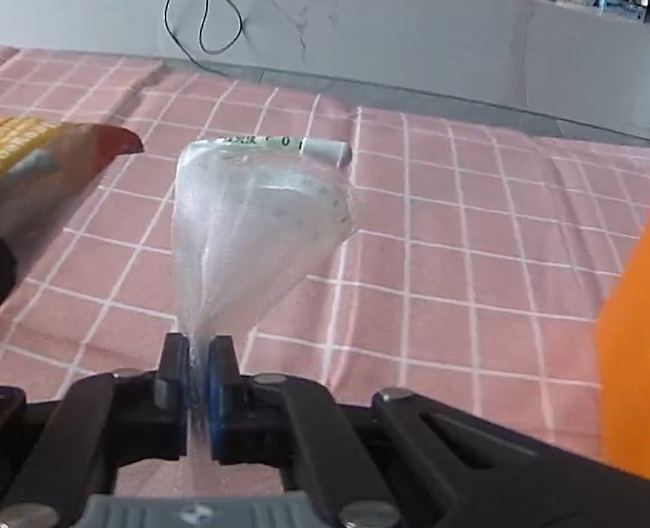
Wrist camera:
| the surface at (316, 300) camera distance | 0.312 m |
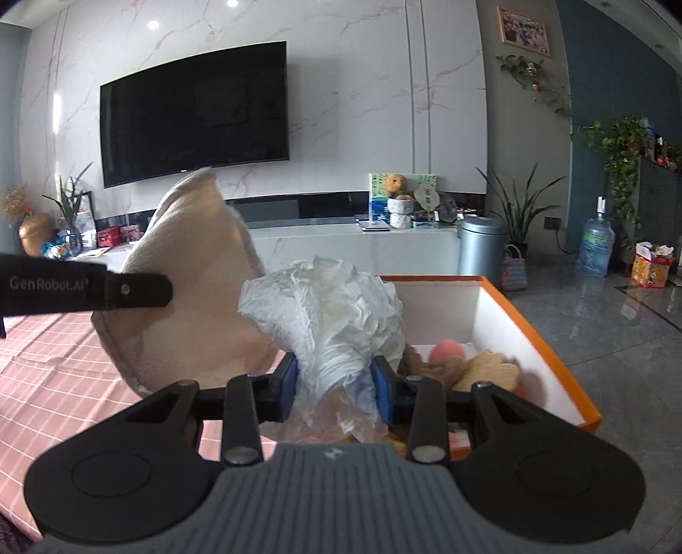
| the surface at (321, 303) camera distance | 0.157 m |
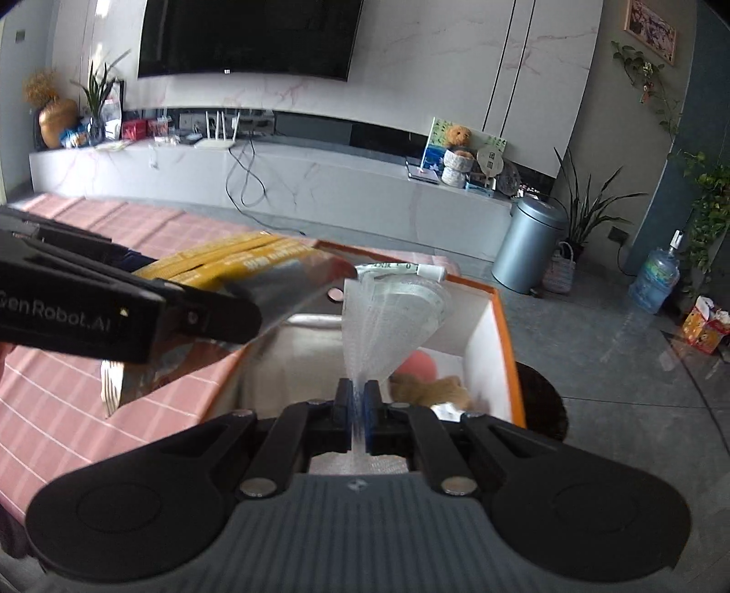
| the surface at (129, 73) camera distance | 1.340 m |
